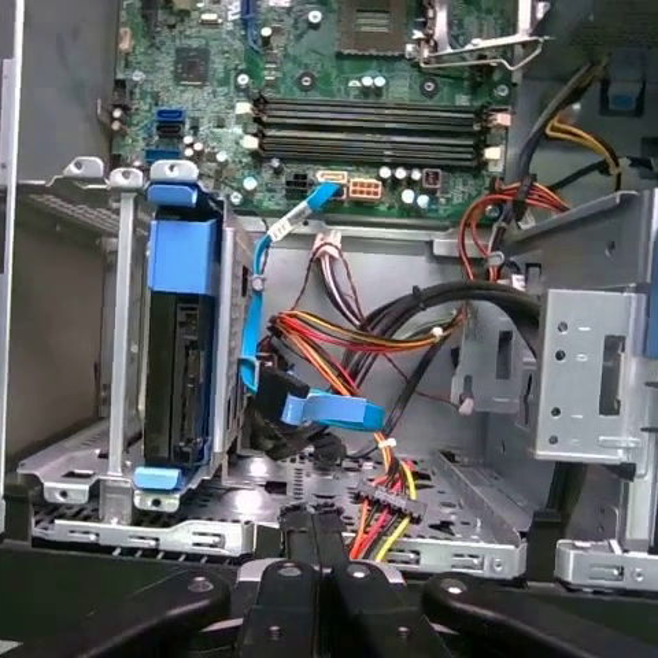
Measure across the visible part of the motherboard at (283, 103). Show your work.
Actual size ~ 23.2 cm
Endpoints: (114, 92), (493, 118)
Size in the image = sqrt((493 - 114)**2 + (118 - 92)**2) = 380 px
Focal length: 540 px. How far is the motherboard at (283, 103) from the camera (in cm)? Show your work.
Depth = focal length * actual size / size in the image = 540 * 23.2 / 380 = 33.0 cm
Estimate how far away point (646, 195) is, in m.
0.192
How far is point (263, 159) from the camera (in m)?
0.339
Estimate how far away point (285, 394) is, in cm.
15.2
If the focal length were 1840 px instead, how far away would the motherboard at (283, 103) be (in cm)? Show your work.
Depth = focal length * actual size / size in the image = 1840 * 23.2 / 380 = 112.3 cm
